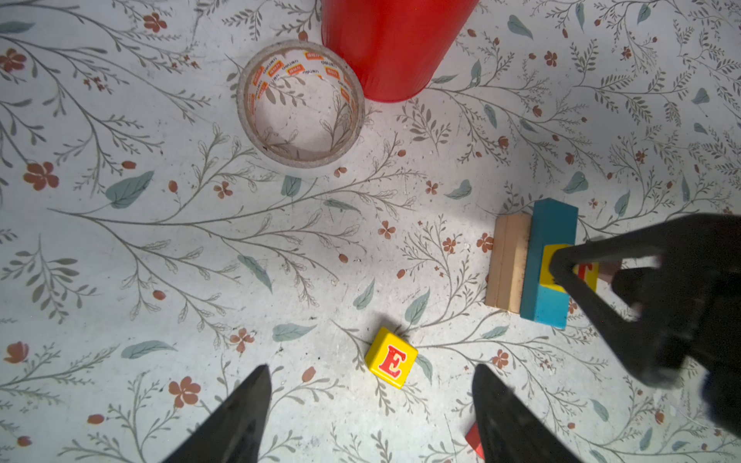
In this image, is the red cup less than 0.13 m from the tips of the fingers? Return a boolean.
False
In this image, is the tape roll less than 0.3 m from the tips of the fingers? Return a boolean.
True
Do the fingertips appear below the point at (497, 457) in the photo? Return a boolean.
False
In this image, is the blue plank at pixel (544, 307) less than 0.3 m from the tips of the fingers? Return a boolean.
True
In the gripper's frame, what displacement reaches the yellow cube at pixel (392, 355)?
Right 0.018 m, down 0.074 m, forward 0.071 m
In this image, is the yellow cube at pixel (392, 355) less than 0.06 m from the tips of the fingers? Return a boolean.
False
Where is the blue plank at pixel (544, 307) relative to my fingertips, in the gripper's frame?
Right 0.131 m, down 0.046 m, forward 0.086 m
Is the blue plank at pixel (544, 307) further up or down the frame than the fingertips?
Up
